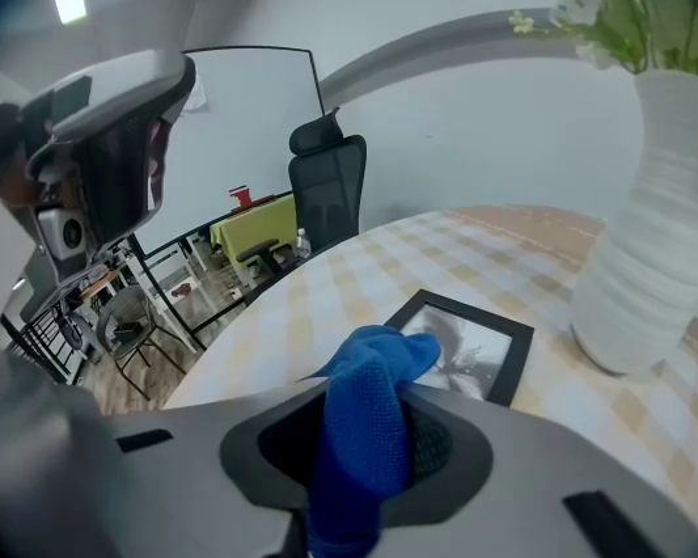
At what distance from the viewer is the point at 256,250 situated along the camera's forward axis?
3.205ft

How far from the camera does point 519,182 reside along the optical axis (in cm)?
67.6

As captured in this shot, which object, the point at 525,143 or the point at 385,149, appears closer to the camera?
the point at 525,143

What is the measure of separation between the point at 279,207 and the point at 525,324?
169.9 cm

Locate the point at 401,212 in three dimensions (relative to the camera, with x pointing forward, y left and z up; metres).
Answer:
(1.265, -0.348, 0.448)

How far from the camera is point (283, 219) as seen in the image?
159.4 centimetres

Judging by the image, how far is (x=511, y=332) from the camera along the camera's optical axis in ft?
0.395

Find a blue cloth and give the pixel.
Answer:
(364, 444)

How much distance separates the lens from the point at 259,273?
2.431 metres

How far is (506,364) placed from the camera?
10.3 centimetres

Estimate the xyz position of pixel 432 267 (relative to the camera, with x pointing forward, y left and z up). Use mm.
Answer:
(245, -110, 15)

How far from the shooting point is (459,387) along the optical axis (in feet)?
0.347

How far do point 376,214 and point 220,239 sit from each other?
1.218m

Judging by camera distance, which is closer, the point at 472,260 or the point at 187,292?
the point at 472,260

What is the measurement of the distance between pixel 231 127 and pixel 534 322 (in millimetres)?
1242

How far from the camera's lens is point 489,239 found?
0.277 metres

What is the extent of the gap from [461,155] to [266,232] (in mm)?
1446

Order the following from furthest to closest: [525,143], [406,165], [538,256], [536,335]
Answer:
[406,165], [525,143], [538,256], [536,335]
